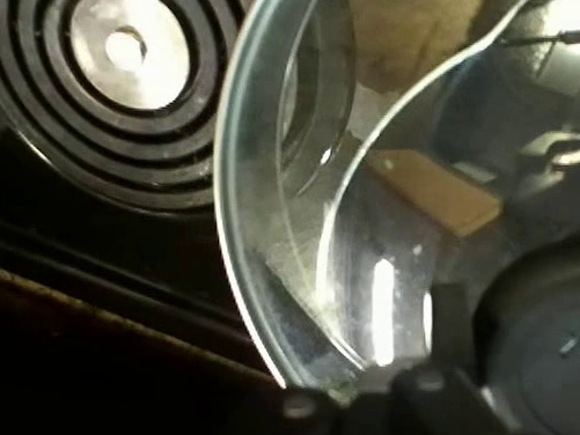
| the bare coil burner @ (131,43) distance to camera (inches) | 15 |
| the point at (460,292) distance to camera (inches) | 6 |
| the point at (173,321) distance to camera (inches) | 17 |
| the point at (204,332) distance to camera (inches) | 17 |
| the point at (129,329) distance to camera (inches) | 20 |
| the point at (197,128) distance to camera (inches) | 15 |
